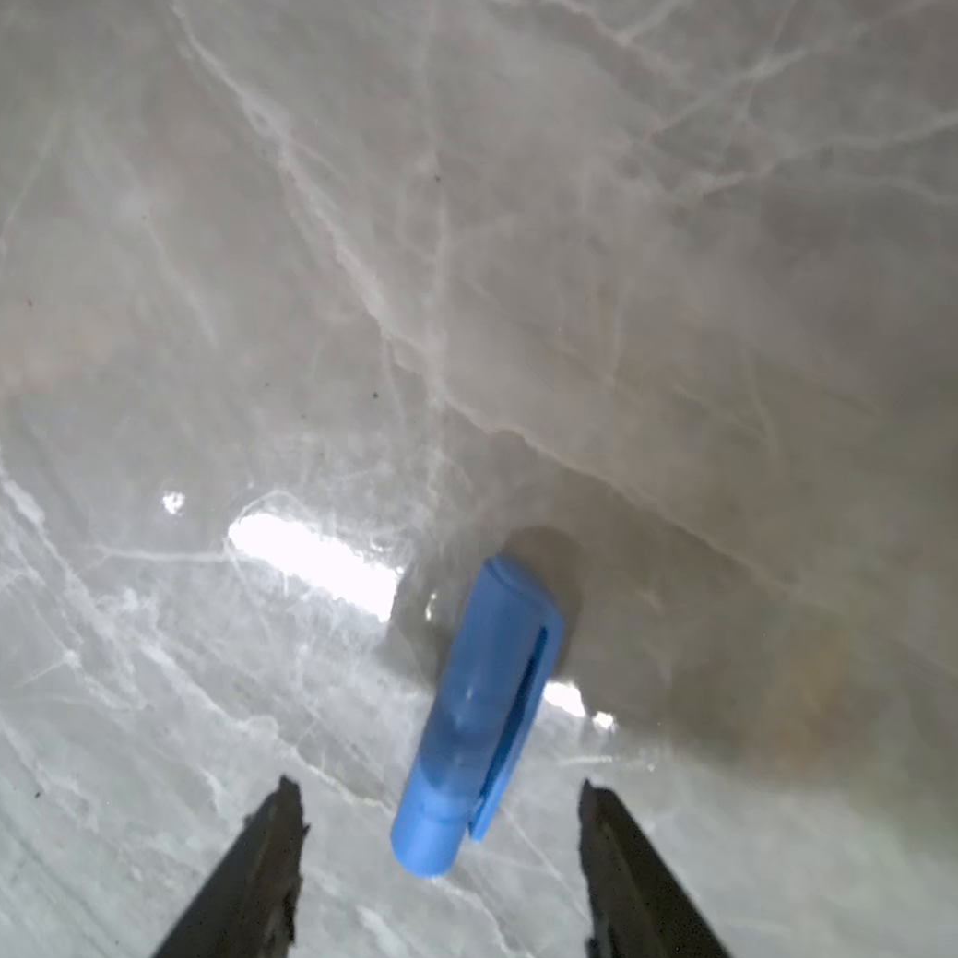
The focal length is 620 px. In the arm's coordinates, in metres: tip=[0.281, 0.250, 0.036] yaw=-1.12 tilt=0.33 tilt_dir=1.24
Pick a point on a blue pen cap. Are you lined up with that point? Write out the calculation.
Blue pen cap: pixel (513, 626)
Going straight down, the gripper lands at: (446, 767)
Error right in the image ≈ 0.010 m
Error up in the image ≈ 0.024 m
Image right, in the arm's axes = (cos(yaw), sin(yaw)) = (cos(-1.12), sin(-1.12)) = (0.436, -0.900)
Image up, in the arm's axes = (-sin(yaw), cos(yaw)) = (0.900, 0.436)
Move = error right * image right + error up * image up = 0.010 * (0.436, -0.900) + 0.024 * (0.900, 0.436) = (0.026, 0.001) m
New position = tip + move = (0.281, 0.250) + (0.026, 0.001) = (0.307, 0.251) m
Distance to move = sqrt(0.026^2 + 0.001^2) = 0.026 m
Lined up (within 0.02 m)? 0.026 >= 0.02, so no
